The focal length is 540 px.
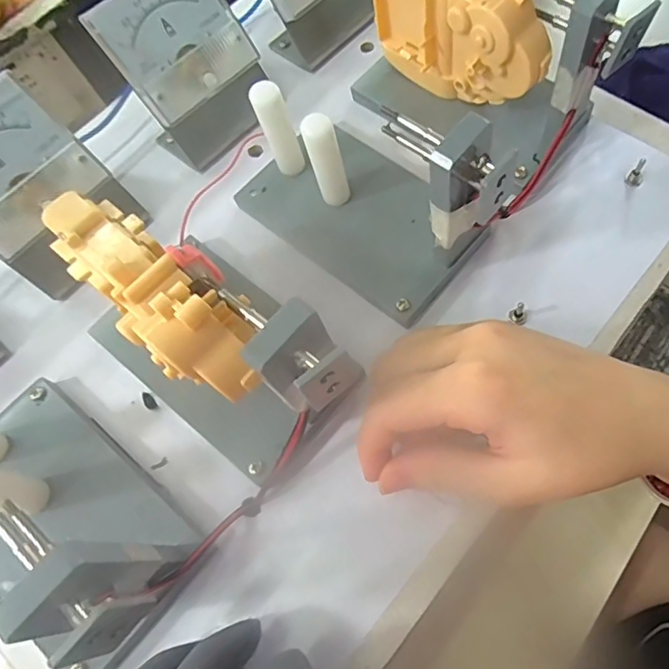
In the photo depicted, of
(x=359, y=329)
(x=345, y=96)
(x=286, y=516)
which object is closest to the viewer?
(x=286, y=516)

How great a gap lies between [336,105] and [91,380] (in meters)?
0.203

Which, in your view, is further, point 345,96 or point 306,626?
point 345,96

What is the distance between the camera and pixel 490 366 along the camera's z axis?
183mm

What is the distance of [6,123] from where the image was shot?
0.267 m

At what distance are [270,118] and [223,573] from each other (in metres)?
0.207

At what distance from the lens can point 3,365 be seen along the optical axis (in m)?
0.293

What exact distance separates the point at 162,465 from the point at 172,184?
159mm

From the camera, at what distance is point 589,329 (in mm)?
241

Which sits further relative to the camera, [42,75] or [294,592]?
[42,75]

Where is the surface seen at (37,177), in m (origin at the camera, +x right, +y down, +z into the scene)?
(-0.135, -0.072, 0.276)

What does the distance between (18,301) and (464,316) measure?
0.765 feet

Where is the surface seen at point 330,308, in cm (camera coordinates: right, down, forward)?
(0.0, -1.3, 27.4)

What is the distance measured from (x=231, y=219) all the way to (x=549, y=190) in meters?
0.173

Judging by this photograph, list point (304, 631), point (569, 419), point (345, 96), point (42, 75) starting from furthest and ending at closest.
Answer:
point (42, 75), point (345, 96), point (304, 631), point (569, 419)

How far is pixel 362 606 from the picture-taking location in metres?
0.219

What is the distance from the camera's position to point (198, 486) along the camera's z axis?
0.251 meters

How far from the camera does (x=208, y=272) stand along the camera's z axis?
207 mm

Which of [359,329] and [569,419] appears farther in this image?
[359,329]

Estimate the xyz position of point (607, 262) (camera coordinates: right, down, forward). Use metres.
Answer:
(0.138, -0.036, 0.254)

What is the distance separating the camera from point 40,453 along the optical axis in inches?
10.39

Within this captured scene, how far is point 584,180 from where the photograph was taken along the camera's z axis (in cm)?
27.4

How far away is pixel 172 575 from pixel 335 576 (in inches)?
2.51
